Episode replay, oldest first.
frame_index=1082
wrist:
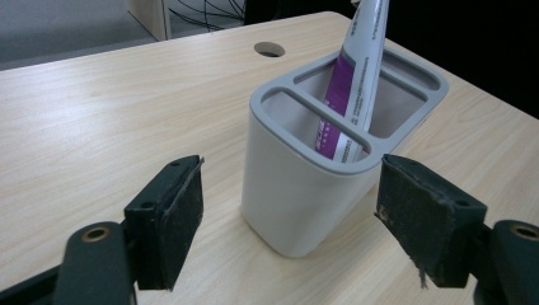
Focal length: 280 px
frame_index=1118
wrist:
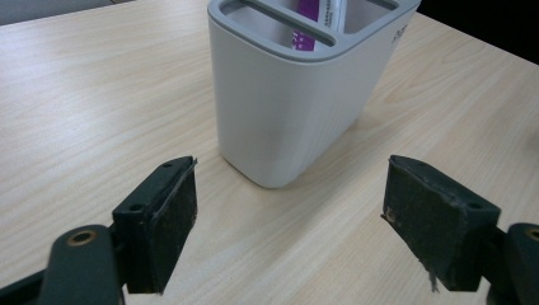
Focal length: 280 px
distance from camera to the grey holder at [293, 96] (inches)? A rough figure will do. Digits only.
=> 5
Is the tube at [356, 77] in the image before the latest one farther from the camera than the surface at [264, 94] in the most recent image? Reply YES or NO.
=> YES.
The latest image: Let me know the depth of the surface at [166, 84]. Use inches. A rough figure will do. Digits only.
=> 11
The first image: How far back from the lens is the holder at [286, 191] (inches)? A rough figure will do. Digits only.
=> 6
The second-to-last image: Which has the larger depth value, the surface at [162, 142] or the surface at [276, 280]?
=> surface at [162, 142]
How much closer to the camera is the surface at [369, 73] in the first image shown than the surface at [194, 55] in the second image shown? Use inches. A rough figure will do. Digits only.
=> 5
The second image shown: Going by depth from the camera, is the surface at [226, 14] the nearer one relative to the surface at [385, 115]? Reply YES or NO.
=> YES.
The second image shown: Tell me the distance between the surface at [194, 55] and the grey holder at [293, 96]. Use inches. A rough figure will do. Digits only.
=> 9
